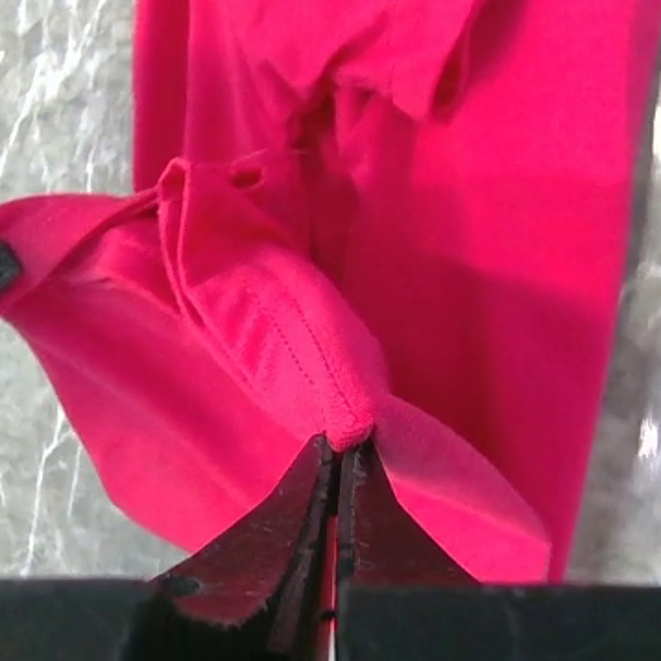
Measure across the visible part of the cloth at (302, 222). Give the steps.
Actual size ≈ 17.3 cm
Opposite edges: (51, 196), (624, 256)
Apparent size = √((624 − 51)² + (256 − 196)²) = 576 px
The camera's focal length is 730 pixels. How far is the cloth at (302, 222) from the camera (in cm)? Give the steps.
Depth = focal length × actual size ÷ apparent size = 730 × 17.3 ÷ 576 = 21.9 cm
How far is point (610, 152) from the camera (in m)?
0.196
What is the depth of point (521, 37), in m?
0.201
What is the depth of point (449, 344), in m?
0.233
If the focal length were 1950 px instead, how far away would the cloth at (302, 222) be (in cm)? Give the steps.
Depth = focal length × actual size ÷ apparent size = 1950 × 17.3 ÷ 576 = 58.6 cm
